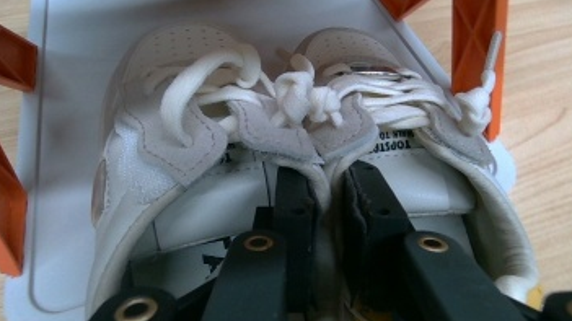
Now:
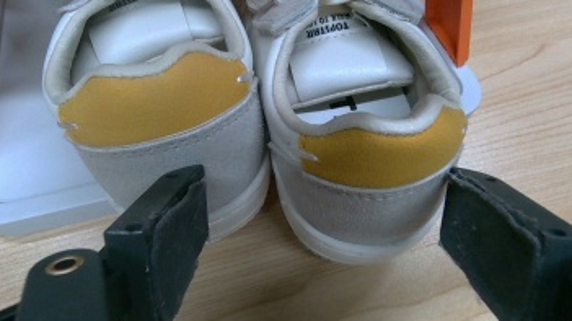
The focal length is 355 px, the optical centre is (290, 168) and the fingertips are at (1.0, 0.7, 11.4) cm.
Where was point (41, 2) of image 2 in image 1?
[79, 89]
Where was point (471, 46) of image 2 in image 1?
[500, 121]
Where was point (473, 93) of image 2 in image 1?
[507, 170]
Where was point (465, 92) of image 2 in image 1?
[499, 169]
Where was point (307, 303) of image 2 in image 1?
out of view
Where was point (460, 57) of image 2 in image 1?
[491, 133]
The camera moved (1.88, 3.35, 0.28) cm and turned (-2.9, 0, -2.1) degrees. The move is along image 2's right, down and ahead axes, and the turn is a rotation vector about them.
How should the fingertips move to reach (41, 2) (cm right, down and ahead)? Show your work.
Match in image 1: (79, 89)
Lens distortion: small
Corrected for the turn = (79, 89) rotated by (2.9, 0, 2.1) degrees = (80, 62)
Shift in y = 62 - 2 = 60 px
Pixels from centre = 62 - 168 = -106 px
Depth = (focal length × move down - pixels from centre × move ahead) / shift = (355 × 3.35 - (-106) × 0.28) / 60 = (1189.25 - (-29.68)) / 60 = 1218.93 / 60 = 20.3 cm
Right of the camera ≈ -14.4 cm
Down from the camera ≈ -9.6 cm
Offset = (right, down, depth) - fingertips = (-14.4, -9.6, 20.3) - (1.0, 0.7, 11.4) = (-15.4, -10.3, 8.9) cm
If I closed now, would that point be between the fingertips? no
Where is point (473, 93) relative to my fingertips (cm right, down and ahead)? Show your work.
Match in image 1: (507, 170)
Lens distortion: small
Corrected for the turn = (507, 170) rotated by (2.9, 0, 2.1) degrees = (507, 160)
Shift in y = 160 - 93 = 67 px
Pixels from centre = 160 - 168 = -8 px
Depth = (focal length × move down - pixels from centre × move ahead) / shift = (355 × 3.35 - (-8) × 0.28) / 67 = (1189.25 - (-2.24)) / 67 = 1191.49 / 67 = 17.8 cm
Right of the camera = (x - centre x) × depth / focal length = (473 - 290) × 17.8 / 355 = 9.2 cm
Down from the camera = (y - centre y) × depth / focal length = (93 - 168) × 17.8 / 355 = -3.8 cm
Offset = (right, down, depth) - fingertips = (9.2, -3.8, 17.8) - (1.0, 0.7, 11.4) = (8.2, -4.5, 6.4) cm
If I closed now, would that point be between the fingertips? no
